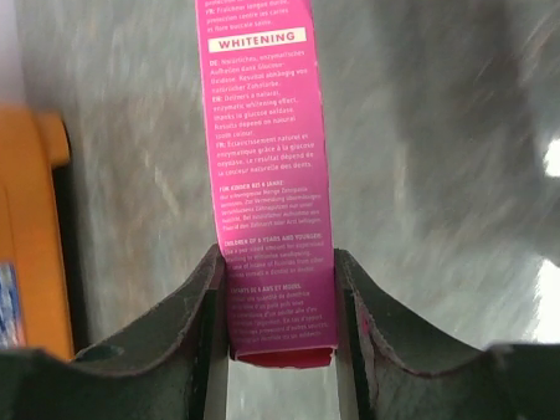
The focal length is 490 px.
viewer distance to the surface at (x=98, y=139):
44.3 cm.
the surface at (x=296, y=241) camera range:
12.6 cm.
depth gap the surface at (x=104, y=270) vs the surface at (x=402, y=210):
29.1 cm.
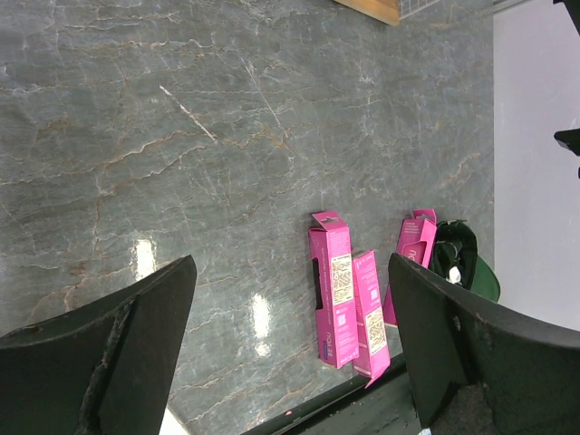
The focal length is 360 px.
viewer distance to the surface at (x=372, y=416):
49.7 cm.
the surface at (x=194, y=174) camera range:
31.9 cm.
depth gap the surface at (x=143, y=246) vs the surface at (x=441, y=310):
19.7 cm.
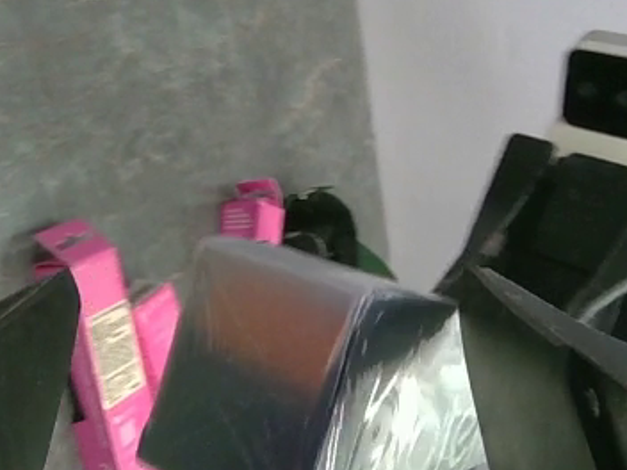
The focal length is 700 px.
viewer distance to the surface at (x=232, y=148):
58.0 cm.
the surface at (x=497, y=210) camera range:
30.7 cm.
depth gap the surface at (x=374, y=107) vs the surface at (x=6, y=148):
54.5 cm.
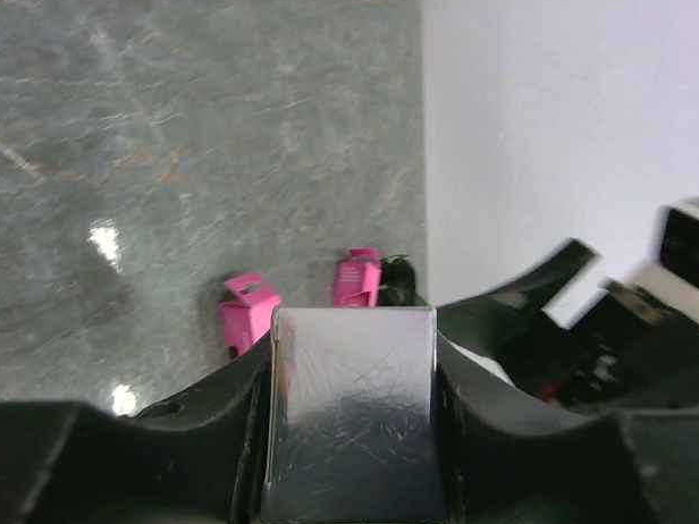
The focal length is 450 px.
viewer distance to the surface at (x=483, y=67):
80.9 cm.
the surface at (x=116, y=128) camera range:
25.8 cm.
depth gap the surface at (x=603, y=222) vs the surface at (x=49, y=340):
53.8 cm.
